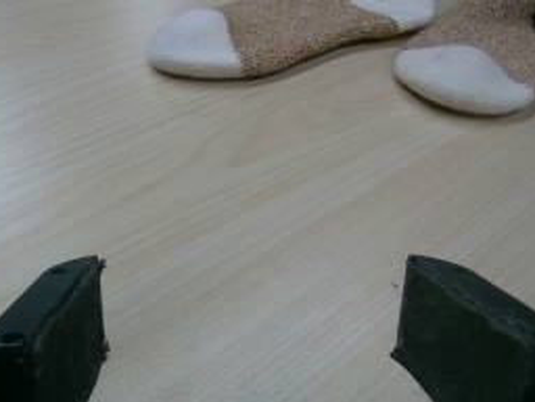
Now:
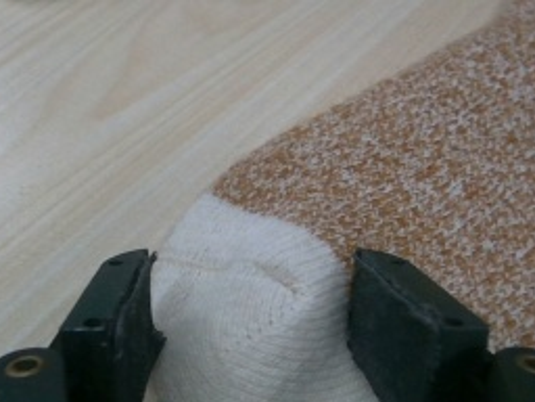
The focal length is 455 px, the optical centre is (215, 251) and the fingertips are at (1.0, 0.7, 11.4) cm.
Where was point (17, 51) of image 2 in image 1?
[175, 116]
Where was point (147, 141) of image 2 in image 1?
[265, 185]
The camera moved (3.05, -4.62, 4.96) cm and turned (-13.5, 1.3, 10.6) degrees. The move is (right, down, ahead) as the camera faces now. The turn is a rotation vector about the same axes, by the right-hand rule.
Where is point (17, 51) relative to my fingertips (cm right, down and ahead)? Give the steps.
Same point in image 1: (175, 116)
Lens distortion: small
Corrected for the turn = (175, 116) rotated by (13.5, -1.3, -10.6) degrees = (122, 0)
Shift in x = 122 - 17 = 105 px
Pixels from centre = 122 - 215 = -93 px
Depth = (focal length * move right - pixels from centre * move ahead) / shift = (455 * 3.05 - (-93) * 4.96) / 105 = (1387.75 - (-461.28)) / 105 = 1849.03 / 105 = 17.6 cm
Right of the camera = (x - centre x) * depth / focal length = (17 - 215) * 17.6 / 455 = -7.7 cm
Down from the camera = (y - centre y) * depth / focal length = (51 - 251) * 17.6 / 455 = -7.7 cm
Offset = (right, down, depth) - fingertips = (-7.7, -7.7, 17.6) - (1.0, 0.7, 11.4) = (-8.7, -8.4, 6.2) cm
Between the fingers? no
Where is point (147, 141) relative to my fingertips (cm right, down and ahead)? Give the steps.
Same point in image 1: (265, 185)
Lens distortion: small
Corrected for the turn = (265, 185) rotated by (13.5, -1.3, -10.6) degrees = (233, 62)
Shift in x = 233 - 147 = 86 px
Pixels from centre = 233 - 215 = 18 px
Depth = (focal length * move right - pixels from centre * move ahead) / shift = (455 * 3.05 - 18 * 4.96) / 86 = (1387.75 - 89.28) / 86 = 1298.47 / 86 = 15.1 cm
Right of the camera = (x - centre x) * depth / focal length = (147 - 215) * 15.1 / 455 = -2.3 cm
Down from the camera = (y - centre y) * depth / focal length = (141 - 251) * 15.1 / 455 = -3.7 cm
Offset = (right, down, depth) - fingertips = (-2.3, -3.7, 15.1) - (1.0, 0.7, 11.4) = (-3.3, -4.4, 3.7) cm
Between the fingers? no
